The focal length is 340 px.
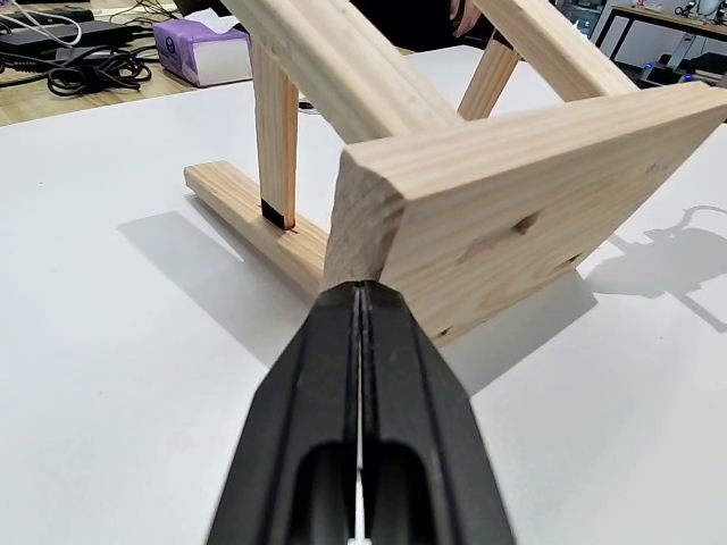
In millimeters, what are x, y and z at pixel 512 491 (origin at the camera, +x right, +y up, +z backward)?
(71, -99, -163)

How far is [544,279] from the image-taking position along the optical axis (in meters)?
0.24

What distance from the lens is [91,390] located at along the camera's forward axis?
17.2 centimetres

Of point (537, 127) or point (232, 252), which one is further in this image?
point (232, 252)

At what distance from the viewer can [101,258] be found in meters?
0.24

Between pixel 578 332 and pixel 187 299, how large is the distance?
0.27m

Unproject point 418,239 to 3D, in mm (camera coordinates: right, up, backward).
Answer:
(16, 12, -95)

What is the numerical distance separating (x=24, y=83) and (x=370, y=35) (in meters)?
0.59

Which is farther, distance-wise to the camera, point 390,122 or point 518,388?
point 518,388

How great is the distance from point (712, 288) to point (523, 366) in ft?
0.71

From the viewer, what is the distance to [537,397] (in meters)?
0.20

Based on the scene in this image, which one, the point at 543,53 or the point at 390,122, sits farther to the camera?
the point at 543,53

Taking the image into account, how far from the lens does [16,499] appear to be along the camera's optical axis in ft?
0.45

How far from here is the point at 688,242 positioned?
340 millimetres

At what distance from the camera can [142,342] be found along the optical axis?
0.20m

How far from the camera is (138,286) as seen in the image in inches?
8.83

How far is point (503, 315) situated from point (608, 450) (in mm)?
94

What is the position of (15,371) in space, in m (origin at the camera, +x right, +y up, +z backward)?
(-0.177, -0.046, -0.173)

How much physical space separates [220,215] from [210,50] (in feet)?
1.21

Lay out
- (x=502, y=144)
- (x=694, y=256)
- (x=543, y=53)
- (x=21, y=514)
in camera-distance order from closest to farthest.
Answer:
1. (x=502, y=144)
2. (x=21, y=514)
3. (x=543, y=53)
4. (x=694, y=256)

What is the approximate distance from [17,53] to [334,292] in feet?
2.38

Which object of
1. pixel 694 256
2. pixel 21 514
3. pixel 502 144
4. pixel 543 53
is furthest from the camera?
pixel 694 256

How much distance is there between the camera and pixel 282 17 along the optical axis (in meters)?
0.12
